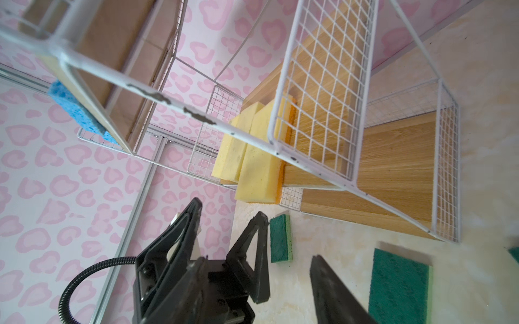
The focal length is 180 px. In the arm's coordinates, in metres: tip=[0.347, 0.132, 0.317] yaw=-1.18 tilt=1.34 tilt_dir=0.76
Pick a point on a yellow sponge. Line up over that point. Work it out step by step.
Yellow sponge: at (260, 181)
Where the gripper would land: (462, 292)
Offset right in the image ~ -0.062 m
Offset up in the image ~ 0.099 m
Image right, in the arm's axes = (cos(yaw), sin(yaw)) = (cos(-1.18), sin(-1.18)) = (0.381, -0.925)
Image up, in the arm's axes = (-sin(yaw), cos(yaw)) = (0.925, 0.381)
Move = offset right * image right + offset up * image up = -0.062 * (0.381, -0.925) + 0.099 * (0.925, 0.381) = (0.068, 0.095) m
Target = tip + move = (0.347, 0.132) + (0.068, 0.095) = (0.415, 0.227) m
Distance to move = sqrt(0.068**2 + 0.095**2) = 0.117 m
Lined up already (within 0.02 m)? 0.117 >= 0.02, so no
